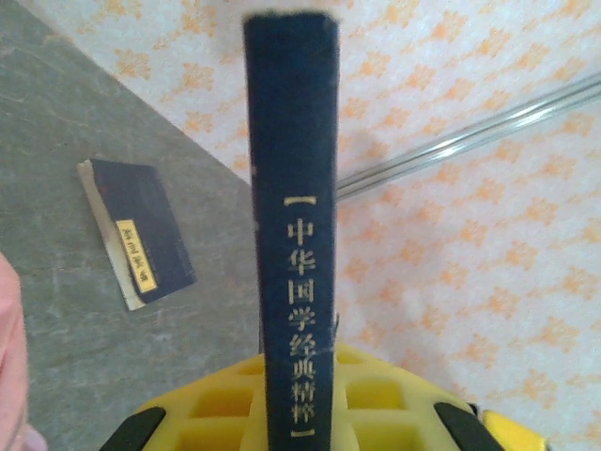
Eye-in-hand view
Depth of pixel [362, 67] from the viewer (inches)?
23.8 inches
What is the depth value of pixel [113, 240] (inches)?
17.0 inches
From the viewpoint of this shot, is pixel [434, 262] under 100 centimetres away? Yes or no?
yes
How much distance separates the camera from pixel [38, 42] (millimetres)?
444 millimetres
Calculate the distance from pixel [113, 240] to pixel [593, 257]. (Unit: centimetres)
73.5 centimetres
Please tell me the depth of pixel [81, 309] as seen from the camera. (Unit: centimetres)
37.7 centimetres
